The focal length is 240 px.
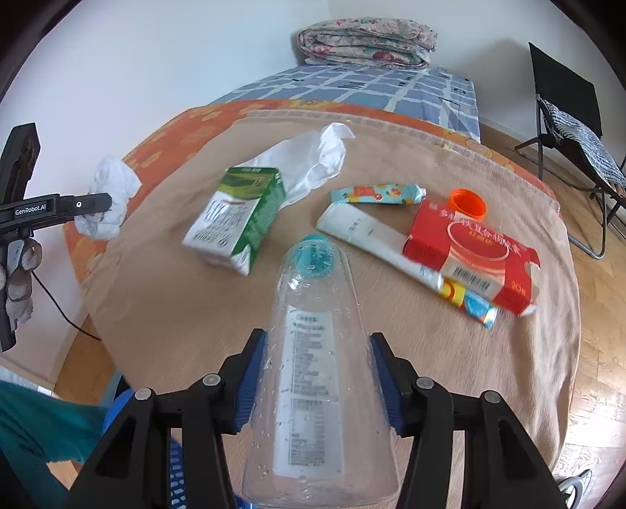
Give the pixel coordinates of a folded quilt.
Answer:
(368,41)

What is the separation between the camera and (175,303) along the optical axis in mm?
216

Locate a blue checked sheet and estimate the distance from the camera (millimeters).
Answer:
(372, 88), 622 millimeters

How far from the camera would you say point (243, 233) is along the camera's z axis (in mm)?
198

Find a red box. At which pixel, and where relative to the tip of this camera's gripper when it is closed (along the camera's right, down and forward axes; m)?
(470,251), offset (0.134, -0.055, 0.050)

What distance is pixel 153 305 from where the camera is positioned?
21.8cm

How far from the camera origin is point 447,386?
0.155m

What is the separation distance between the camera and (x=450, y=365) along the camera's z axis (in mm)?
163

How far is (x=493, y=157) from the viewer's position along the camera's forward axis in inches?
13.70

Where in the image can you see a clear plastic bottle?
[313, 352]

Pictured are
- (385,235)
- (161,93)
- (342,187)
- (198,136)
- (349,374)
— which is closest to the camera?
(349,374)

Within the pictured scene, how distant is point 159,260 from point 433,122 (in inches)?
24.35

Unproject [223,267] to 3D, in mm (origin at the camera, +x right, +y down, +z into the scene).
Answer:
(-93, -5, 231)

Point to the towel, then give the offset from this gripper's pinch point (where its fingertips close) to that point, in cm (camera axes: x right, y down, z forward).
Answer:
(176, 313), offset (-14.0, 0.5, 8.1)

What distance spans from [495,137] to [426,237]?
153.4 centimetres

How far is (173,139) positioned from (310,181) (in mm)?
528

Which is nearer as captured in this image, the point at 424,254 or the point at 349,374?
the point at 349,374

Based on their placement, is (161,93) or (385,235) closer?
(385,235)

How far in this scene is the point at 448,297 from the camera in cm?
18.4

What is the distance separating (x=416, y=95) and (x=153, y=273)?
0.845 metres

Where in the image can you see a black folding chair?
(566, 85)

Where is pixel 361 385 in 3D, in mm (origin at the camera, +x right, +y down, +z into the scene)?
(18, 43, 83)

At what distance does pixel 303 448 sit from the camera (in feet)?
0.219
